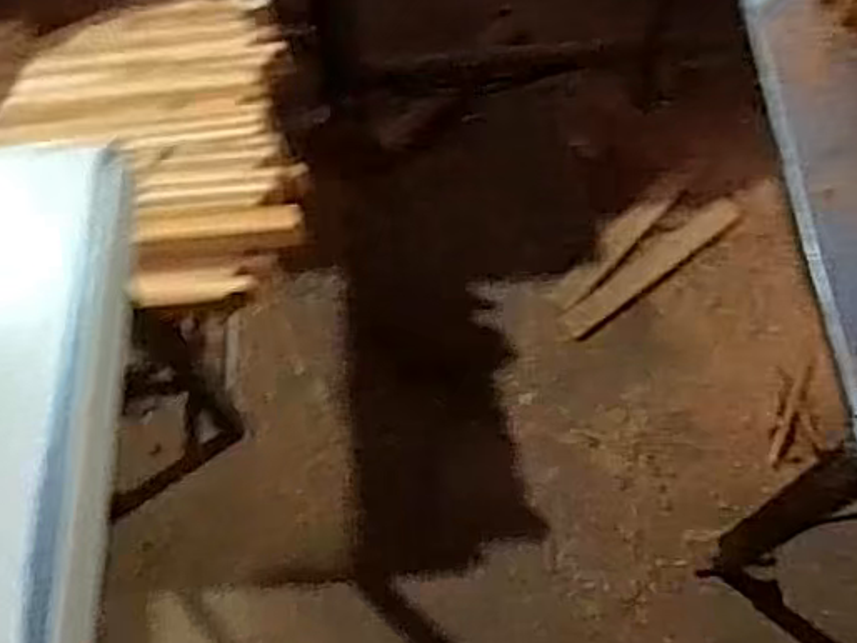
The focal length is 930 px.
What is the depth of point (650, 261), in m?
1.605
